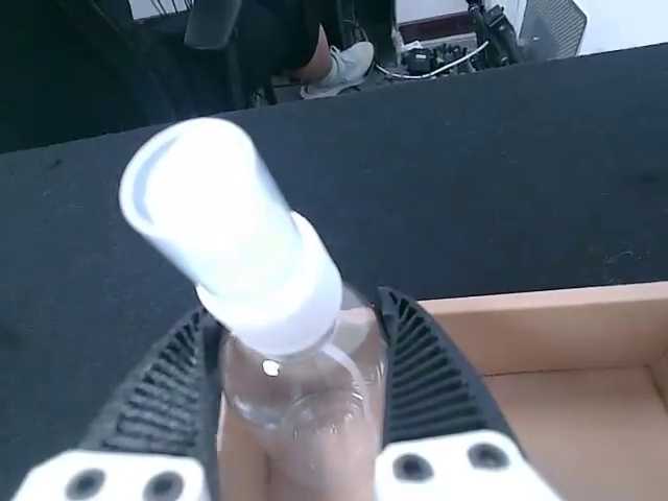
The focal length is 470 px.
Q: Camera distance of the cardboard box at (554,402)?
A: 18.0 centimeters.
Q: Give the depth of the spot at pixel (411,288) relative to the camera.
A: 22.1 centimeters.
Q: is the spot at pixel (535,426) closer than 40 centimeters to the camera
Yes or no?
A: Yes.
